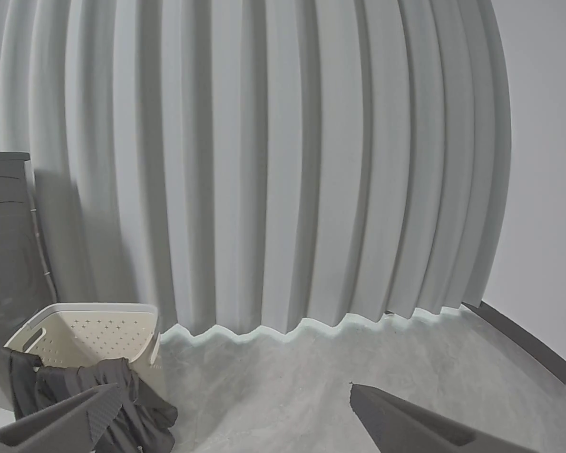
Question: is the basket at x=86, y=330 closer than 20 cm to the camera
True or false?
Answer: false

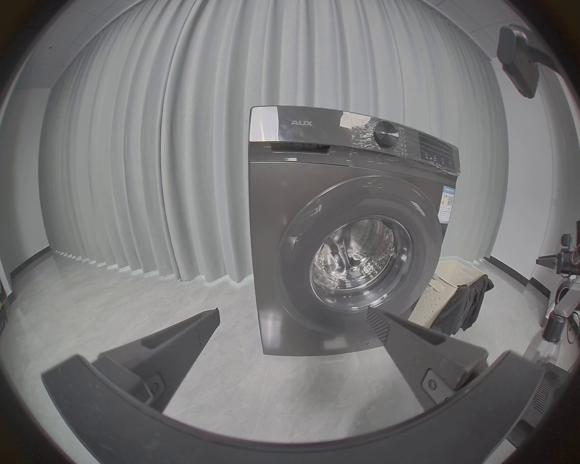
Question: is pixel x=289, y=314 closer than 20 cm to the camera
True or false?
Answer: false

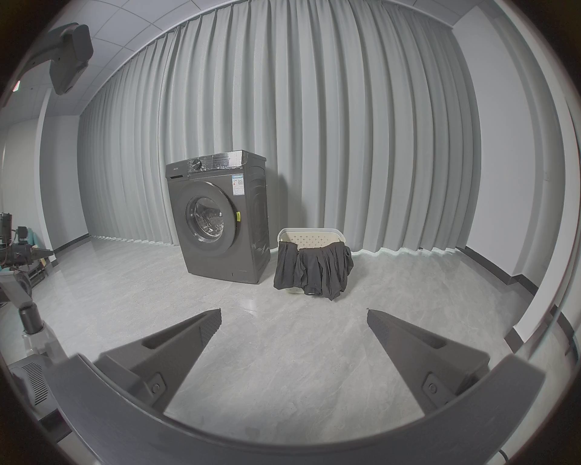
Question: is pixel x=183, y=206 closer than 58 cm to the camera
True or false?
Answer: false

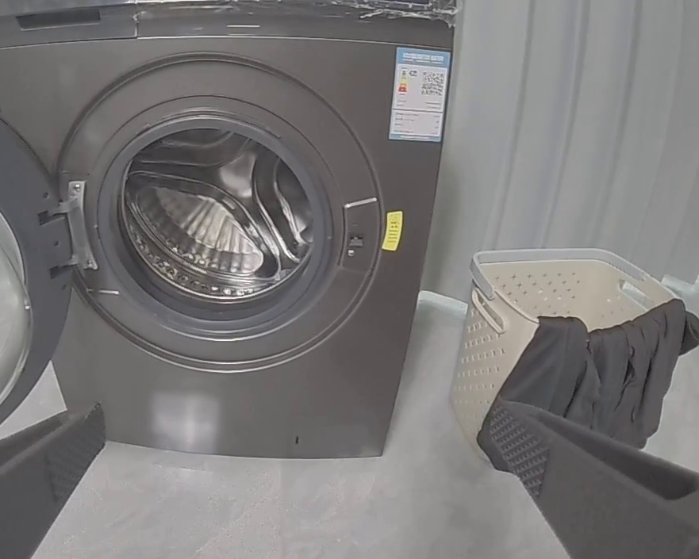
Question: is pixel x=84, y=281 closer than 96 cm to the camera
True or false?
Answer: true

